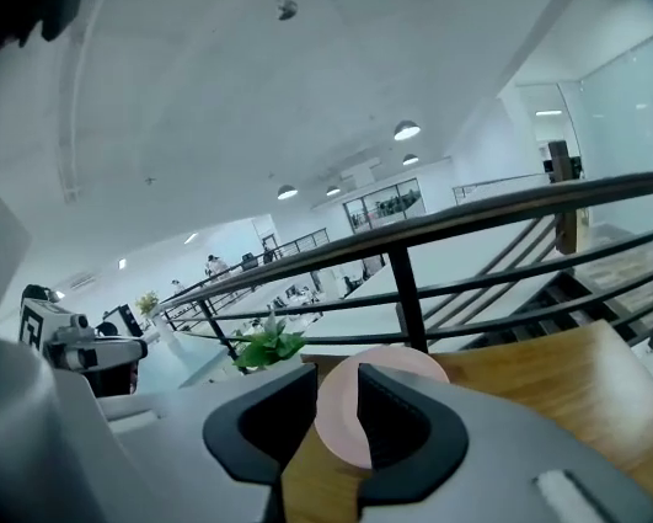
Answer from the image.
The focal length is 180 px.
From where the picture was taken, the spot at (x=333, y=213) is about 7.505 m away.
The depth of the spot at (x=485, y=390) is 0.219 m.
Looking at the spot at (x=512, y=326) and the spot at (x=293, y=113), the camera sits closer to the spot at (x=512, y=326).
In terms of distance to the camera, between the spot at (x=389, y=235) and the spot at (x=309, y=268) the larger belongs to the spot at (x=309, y=268).
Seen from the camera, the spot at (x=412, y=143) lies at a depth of 5.058 m.
